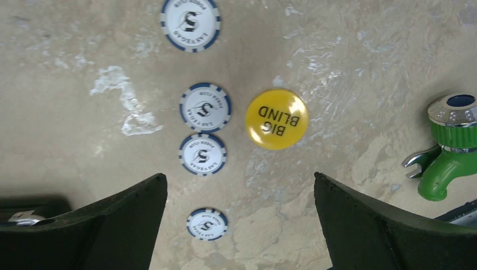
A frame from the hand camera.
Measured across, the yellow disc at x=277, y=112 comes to 4.9cm.
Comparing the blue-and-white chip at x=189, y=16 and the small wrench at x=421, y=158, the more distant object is the small wrench.
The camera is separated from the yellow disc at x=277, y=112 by 18.9cm.
